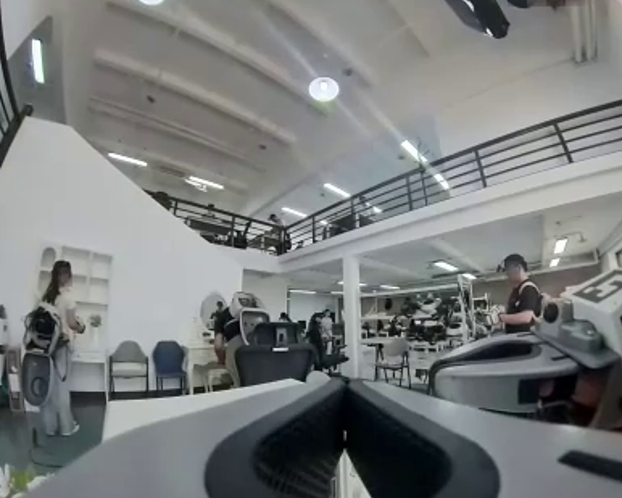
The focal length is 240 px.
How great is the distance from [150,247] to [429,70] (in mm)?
5523

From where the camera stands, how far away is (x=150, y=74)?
3.764m

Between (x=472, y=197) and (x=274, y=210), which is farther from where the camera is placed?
(x=274, y=210)

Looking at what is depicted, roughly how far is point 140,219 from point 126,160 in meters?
3.990

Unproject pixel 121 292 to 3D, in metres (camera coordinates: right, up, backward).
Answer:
(-2.465, -0.525, -2.754)

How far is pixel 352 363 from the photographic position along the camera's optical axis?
12.297 ft

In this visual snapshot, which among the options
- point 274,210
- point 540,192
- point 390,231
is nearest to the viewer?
point 540,192

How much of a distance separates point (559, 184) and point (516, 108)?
1780mm

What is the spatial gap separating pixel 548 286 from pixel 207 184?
972.8cm

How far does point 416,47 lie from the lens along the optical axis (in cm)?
341.9

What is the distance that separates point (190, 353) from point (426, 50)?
6.179 metres

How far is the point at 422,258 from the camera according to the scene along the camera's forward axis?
4680 mm

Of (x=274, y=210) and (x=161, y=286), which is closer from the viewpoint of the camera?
(x=161, y=286)

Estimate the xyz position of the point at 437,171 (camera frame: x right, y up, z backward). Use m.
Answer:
(2.212, 1.410, -3.886)

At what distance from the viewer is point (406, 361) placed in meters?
3.275

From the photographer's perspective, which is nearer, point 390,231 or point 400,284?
point 390,231

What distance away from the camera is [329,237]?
5211mm

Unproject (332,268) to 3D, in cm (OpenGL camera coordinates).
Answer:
(47.9, -43.0, -536.4)

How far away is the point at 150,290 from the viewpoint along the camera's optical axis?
3.060m

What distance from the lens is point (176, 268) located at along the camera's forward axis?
134.99 inches

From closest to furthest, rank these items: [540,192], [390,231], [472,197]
[540,192] < [472,197] < [390,231]

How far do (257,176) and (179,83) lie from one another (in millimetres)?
3297

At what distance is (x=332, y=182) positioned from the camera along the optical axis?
629.7 cm
